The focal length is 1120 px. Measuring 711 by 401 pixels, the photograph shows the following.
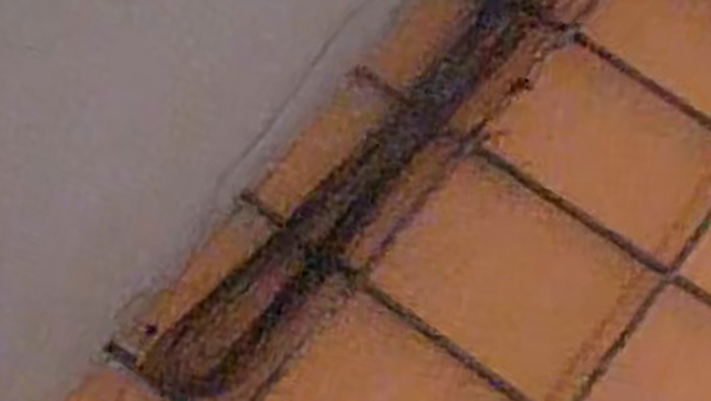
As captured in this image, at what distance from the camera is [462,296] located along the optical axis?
66.8cm

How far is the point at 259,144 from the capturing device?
686 millimetres

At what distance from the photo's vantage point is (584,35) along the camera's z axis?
0.72 metres

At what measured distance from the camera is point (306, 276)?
0.67 metres

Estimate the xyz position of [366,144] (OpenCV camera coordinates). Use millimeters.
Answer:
(7, -35, 692)

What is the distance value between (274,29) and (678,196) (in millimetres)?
269

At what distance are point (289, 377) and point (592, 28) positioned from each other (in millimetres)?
295

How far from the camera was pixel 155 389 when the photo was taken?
2.100 feet

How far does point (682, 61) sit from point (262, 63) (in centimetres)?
27.3

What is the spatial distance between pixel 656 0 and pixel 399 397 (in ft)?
1.02

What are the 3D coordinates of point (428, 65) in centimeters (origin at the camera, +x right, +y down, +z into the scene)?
(4.7, -8.6, 70.8)

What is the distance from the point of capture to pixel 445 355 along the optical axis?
0.66m

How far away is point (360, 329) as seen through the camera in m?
0.66

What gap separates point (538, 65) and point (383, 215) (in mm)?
141

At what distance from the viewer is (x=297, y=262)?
2.204ft

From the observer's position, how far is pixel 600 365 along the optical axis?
25.76 inches

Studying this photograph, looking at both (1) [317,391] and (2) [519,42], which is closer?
(1) [317,391]

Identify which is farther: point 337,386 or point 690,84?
point 690,84

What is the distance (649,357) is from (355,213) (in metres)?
0.19

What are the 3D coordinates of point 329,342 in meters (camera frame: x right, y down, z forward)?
(-0.015, 0.082, 0.659)

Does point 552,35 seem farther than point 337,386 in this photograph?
Yes
